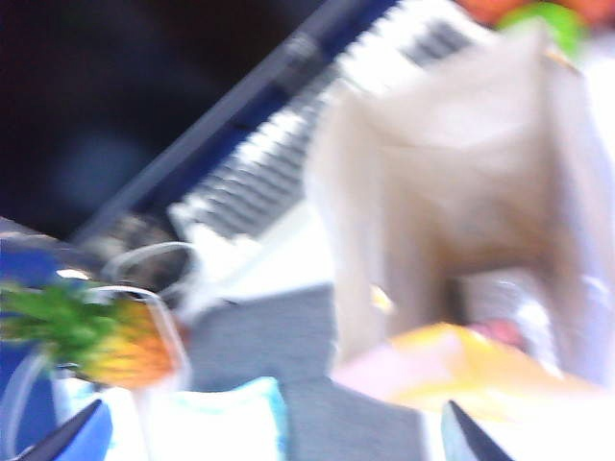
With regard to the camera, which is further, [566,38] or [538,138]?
[566,38]

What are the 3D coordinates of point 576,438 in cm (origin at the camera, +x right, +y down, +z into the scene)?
(20.6, 16.4, 34.5)

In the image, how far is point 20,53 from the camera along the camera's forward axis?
1.053 ft

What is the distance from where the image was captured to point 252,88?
43.7 cm

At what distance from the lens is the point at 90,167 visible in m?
0.41

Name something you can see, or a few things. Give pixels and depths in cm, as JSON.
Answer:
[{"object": "pineapple", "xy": [106, 336], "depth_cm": 46.2}]

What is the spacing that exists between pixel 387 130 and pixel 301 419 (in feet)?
1.02

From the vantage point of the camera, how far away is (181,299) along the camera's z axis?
595 millimetres

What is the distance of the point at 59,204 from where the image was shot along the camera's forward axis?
42.0 centimetres

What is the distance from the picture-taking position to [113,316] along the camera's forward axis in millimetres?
478

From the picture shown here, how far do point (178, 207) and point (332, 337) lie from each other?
0.967 feet

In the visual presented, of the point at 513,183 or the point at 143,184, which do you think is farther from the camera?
the point at 143,184

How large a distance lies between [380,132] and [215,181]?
1.281 feet

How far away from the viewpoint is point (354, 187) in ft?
0.77

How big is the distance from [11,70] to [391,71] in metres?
0.39

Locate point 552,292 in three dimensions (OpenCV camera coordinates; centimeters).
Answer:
(19.4, 5.0, 35.9)

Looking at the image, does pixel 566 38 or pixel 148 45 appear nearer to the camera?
pixel 148 45

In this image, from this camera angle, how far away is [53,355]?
45.0 centimetres
